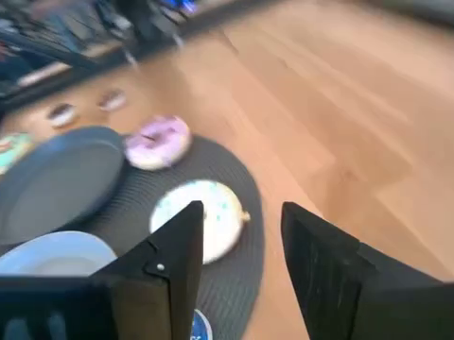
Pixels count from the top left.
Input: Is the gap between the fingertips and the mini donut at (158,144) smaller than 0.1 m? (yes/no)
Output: No
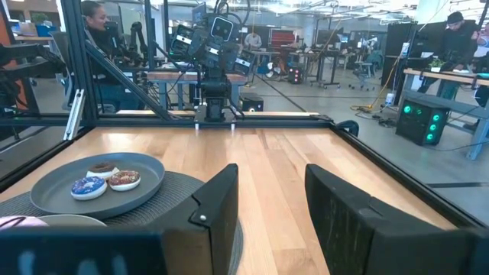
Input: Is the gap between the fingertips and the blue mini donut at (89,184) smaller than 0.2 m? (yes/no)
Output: No
